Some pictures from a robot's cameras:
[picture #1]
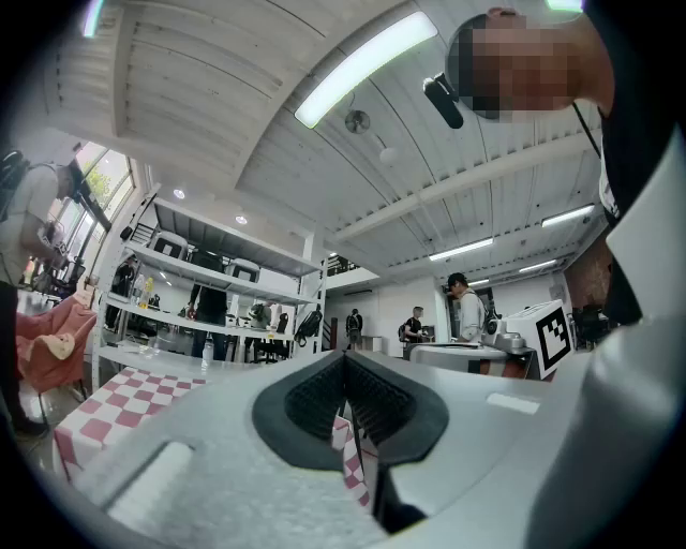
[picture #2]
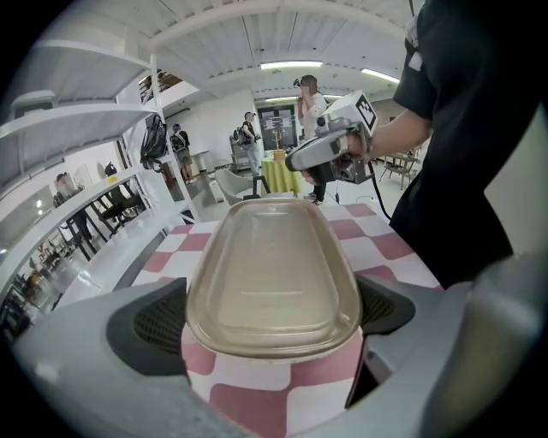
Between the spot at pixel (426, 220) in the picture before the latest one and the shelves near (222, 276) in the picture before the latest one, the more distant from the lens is the spot at pixel (426, 220) in the picture before the latest one.
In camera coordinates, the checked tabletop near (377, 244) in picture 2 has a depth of 22 cm.
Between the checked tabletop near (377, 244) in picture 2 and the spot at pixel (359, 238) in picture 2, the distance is 4 cm.
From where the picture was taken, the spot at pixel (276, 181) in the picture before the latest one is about 208 cm away.
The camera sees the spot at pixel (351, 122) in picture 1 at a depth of 106 cm.
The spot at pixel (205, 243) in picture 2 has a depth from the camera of 29 cm.
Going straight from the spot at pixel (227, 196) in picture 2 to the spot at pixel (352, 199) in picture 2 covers 201 cm.
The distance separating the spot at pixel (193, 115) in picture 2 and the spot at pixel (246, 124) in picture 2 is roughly 253 cm.
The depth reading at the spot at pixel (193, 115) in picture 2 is 339 cm.
